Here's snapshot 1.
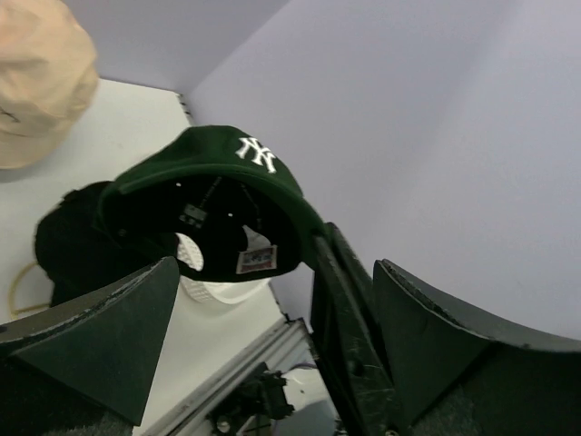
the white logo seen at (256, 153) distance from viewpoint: 22.7cm
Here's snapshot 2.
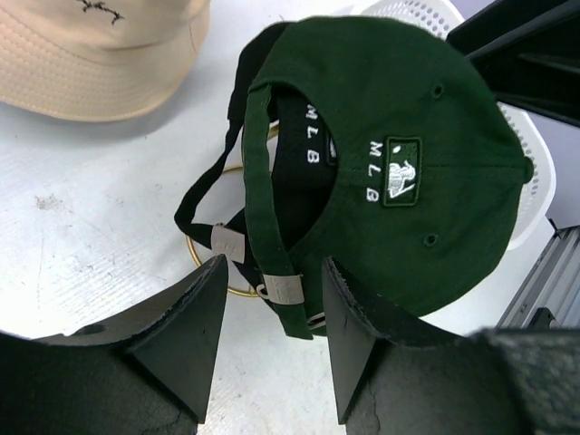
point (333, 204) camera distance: 15.9cm
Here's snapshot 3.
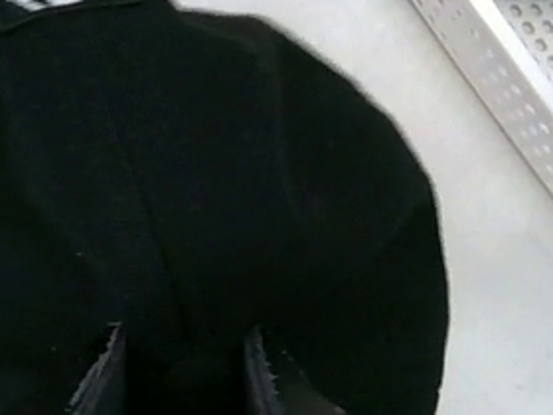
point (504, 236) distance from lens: 43.4cm
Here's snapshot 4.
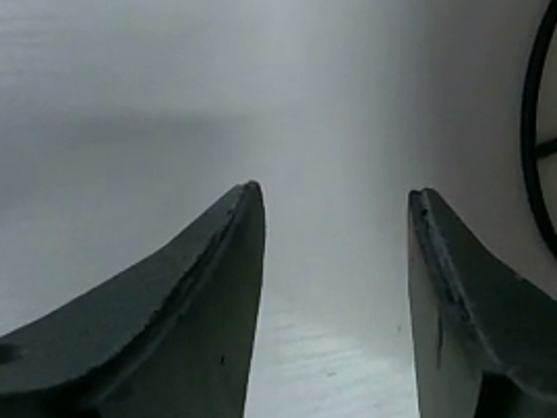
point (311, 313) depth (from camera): 23.5cm
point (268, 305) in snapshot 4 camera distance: 22.7cm
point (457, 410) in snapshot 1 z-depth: 7.5cm
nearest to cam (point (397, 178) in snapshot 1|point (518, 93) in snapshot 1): point (518, 93) in snapshot 1
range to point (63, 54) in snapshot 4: 18.5cm
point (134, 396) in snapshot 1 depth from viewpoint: 10.7cm
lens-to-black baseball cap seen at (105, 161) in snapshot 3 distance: 14.7cm
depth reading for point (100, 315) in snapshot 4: 9.0cm
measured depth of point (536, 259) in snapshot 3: 43.5cm
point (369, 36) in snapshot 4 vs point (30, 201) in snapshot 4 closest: point (30, 201) in snapshot 4
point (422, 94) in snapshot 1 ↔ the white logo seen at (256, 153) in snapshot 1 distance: 66.8cm
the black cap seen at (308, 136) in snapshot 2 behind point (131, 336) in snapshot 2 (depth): 9.0cm
